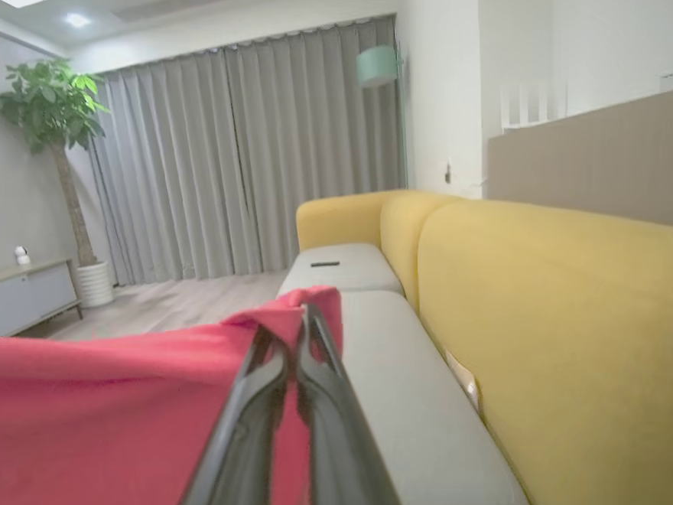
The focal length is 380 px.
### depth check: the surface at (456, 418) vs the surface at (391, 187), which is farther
the surface at (391, 187)

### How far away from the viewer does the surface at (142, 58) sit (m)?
3.40 m

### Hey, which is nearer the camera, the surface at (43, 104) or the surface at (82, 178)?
the surface at (43, 104)

